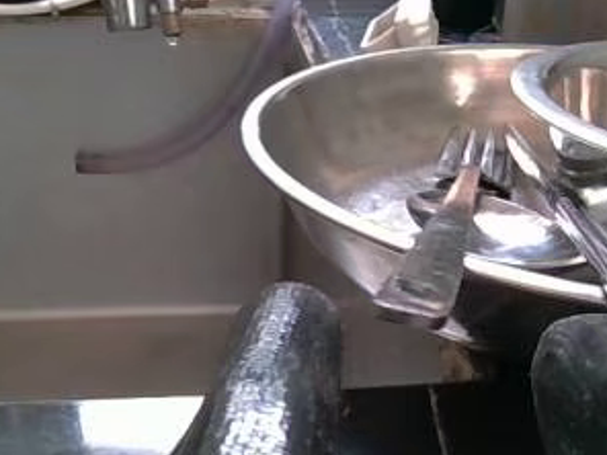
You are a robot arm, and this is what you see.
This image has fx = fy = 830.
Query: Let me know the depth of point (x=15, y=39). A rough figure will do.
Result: Point (x=15, y=39) sits about 52 cm away.
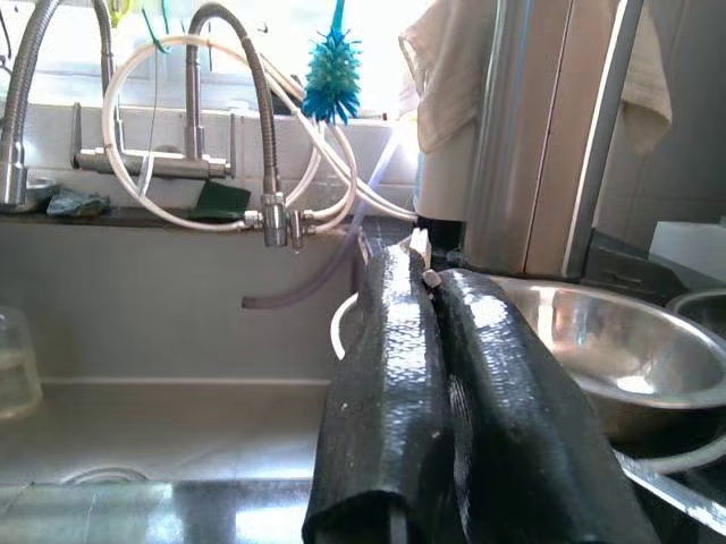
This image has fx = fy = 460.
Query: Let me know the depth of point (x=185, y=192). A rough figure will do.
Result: Point (x=185, y=192) sits about 57 cm away.
